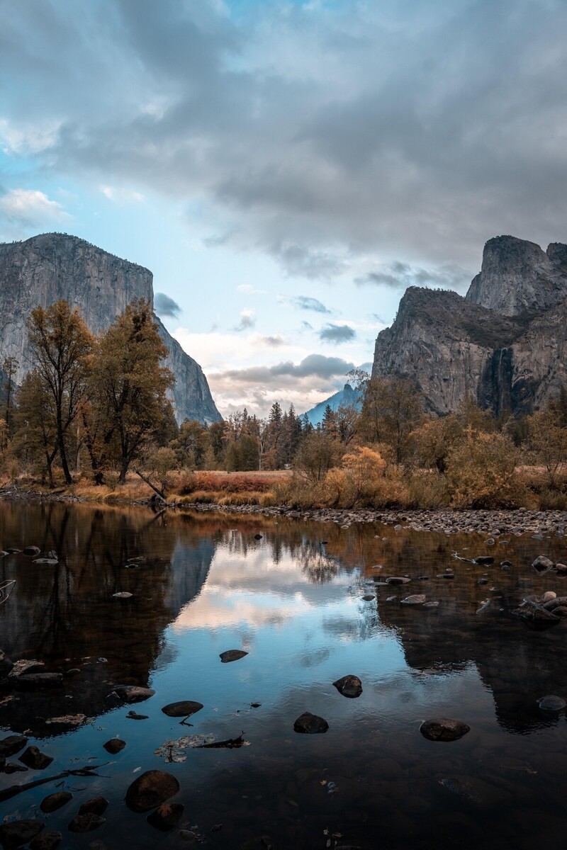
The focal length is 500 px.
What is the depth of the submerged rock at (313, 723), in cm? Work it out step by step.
Edges: (293, 723), (329, 725)
Actual span ~ 39.6 cm
Span in the image = sqrt((329 - 293)**2 + (725 - 723)**2) = 36 px
Depth = focal length * actual span / span in the image = 500 * 39.6 / 36 = 550.0 cm
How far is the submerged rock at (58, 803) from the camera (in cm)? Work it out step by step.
Edges: (40, 810), (71, 793)
Actual span ~ 29.7 cm
Span in the image = sqrt((71 - 40)**2 + (810 - 793)**2) = 35 px
Depth = focal length * actual span / span in the image = 500 * 29.7 / 35 = 424.3 cm
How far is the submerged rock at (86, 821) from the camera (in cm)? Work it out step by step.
Edges: (68, 825), (104, 819)
Actual span ~ 29.6 cm
Span in the image = sqrt((104 - 68)**2 + (825 - 819)**2) = 36 px
Depth = focal length * actual span / span in the image = 500 * 29.6 / 36 = 411.1 cm
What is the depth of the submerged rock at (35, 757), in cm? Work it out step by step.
Edges: (24, 750), (47, 766)
Actual span ~ 27.8 cm
Span in the image = sqrt((47 - 24)**2 + (766 - 750)**2) = 28 px
Depth = focal length * actual span / span in the image = 500 * 27.8 / 28 = 496.4 cm
